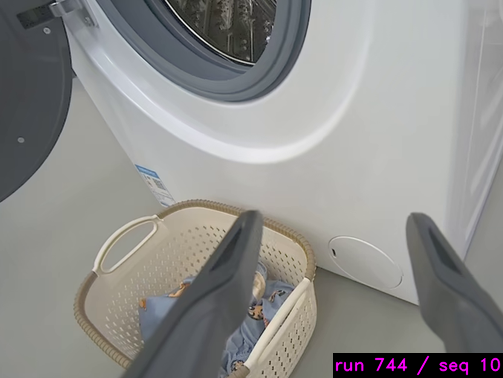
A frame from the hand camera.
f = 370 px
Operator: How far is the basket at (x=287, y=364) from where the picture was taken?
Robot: 43.0 cm
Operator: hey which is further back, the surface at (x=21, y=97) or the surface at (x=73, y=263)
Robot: the surface at (x=73, y=263)
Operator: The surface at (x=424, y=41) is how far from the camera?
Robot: 22.6 cm
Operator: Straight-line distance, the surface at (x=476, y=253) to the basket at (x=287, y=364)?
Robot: 31.7 cm
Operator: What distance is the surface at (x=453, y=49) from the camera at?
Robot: 21.7 cm
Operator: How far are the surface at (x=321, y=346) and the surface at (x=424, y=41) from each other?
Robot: 40.1 cm
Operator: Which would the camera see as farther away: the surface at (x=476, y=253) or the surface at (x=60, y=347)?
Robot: the surface at (x=60, y=347)
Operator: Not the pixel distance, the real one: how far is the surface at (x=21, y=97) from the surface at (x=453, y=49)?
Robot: 49.9 cm
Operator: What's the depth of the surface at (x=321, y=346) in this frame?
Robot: 48.7 cm
